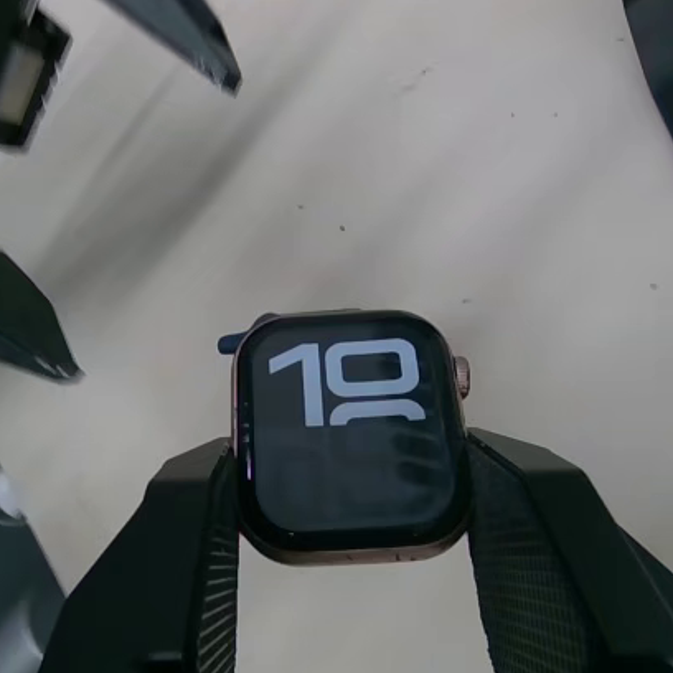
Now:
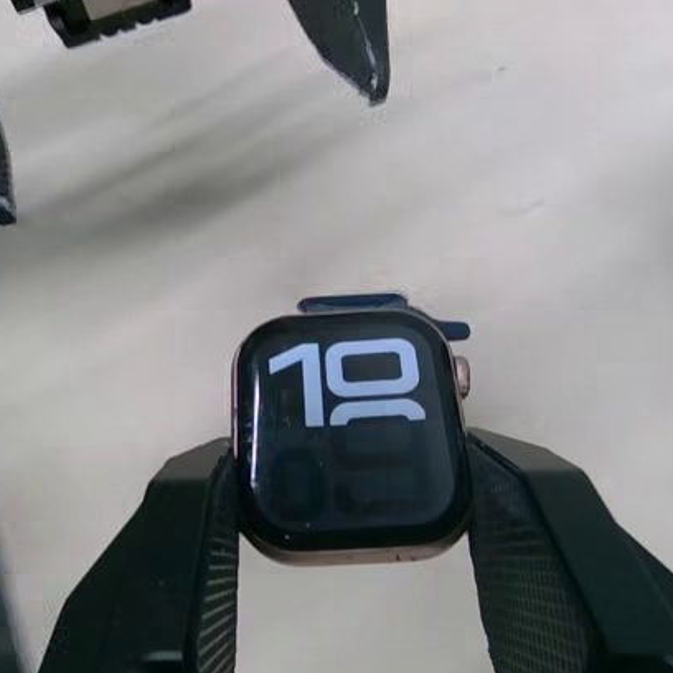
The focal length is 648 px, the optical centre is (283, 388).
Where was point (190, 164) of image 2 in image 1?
[120, 163]
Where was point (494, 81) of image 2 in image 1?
out of view
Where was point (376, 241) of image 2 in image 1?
[298, 171]
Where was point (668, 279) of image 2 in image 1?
[591, 99]
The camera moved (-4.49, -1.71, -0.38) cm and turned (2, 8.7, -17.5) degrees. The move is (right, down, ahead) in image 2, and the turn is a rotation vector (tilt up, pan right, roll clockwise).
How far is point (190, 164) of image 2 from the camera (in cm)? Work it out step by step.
Same point in image 1: (120, 163)
Lens distortion: small
With the camera's turn undone = (120, 163) rotated by (-2, -8.7, 17.5) degrees = (91, 124)
Shift in x = 91 - 190 = -99 px
Pixels from centre = 91 - 283 = -192 px
Depth = (focal length * move right - pixels from centre * move ahead) / shift = (648 * (-4.49) - (-192) * (-0.38)) / (-99) = (-2909.52 - 72.96) / (-99) = -2982.48 / (-99) = 30.1 cm
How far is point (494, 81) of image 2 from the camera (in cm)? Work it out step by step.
Same point in image 1: out of view, so can't triangulate
Depth by eye ~ 28.5 cm
